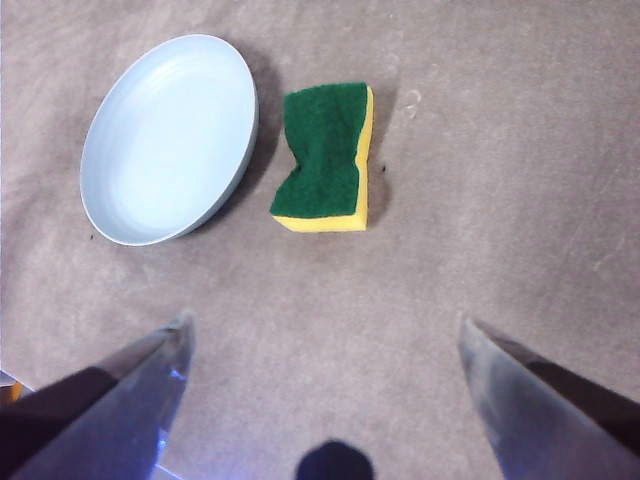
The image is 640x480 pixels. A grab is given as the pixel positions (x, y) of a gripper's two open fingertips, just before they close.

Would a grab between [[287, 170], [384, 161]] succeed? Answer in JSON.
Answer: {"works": true}

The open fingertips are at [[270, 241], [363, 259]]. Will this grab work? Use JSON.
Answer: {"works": false, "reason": "slips"}

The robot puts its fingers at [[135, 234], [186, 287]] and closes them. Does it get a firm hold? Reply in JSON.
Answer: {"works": false, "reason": "finger_hits_object"}

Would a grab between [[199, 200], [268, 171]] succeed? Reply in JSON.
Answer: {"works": false, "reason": "slips"}

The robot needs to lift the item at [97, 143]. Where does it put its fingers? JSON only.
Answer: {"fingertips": [[180, 177], [232, 232]]}

